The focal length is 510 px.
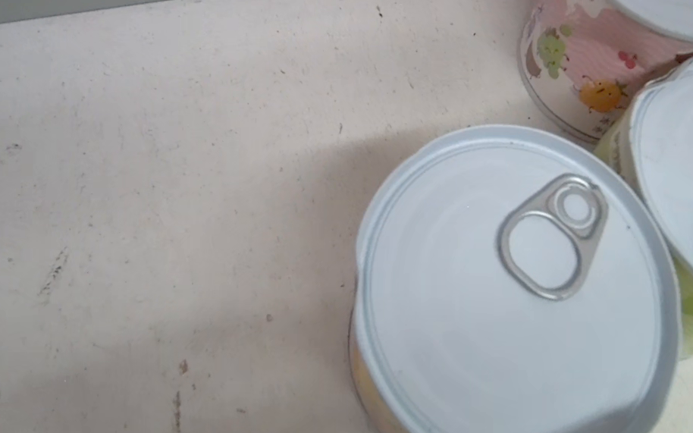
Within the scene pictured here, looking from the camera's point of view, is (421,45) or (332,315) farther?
(421,45)

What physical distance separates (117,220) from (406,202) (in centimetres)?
10.6

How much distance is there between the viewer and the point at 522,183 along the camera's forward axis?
0.384 ft

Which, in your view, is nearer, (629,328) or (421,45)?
(629,328)

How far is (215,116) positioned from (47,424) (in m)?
0.10

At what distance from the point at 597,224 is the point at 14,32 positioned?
208mm

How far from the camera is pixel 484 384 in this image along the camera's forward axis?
101mm

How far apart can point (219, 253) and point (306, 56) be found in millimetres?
79

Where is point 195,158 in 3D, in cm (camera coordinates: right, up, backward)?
(-4.9, 1.9, -18.8)

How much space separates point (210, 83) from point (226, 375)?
3.85 inches

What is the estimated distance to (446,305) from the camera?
10.7 centimetres

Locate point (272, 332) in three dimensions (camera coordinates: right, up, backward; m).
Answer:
(-0.020, -0.033, -0.166)

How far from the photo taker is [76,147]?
189 mm

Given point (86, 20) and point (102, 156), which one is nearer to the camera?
point (102, 156)

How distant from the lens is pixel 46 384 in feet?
0.53

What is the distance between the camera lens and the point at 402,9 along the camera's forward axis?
0.21 meters

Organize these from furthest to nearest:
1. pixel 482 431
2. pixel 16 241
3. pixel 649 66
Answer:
pixel 16 241 → pixel 649 66 → pixel 482 431

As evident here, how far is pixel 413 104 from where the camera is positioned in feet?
0.65

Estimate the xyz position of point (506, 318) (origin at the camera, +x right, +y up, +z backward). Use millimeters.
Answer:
(35, -20, -106)

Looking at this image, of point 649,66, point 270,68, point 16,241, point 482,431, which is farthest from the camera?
point 270,68

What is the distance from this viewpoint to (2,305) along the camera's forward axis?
0.559 feet

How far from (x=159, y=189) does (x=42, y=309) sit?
4.4 centimetres

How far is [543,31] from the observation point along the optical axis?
0.587ft
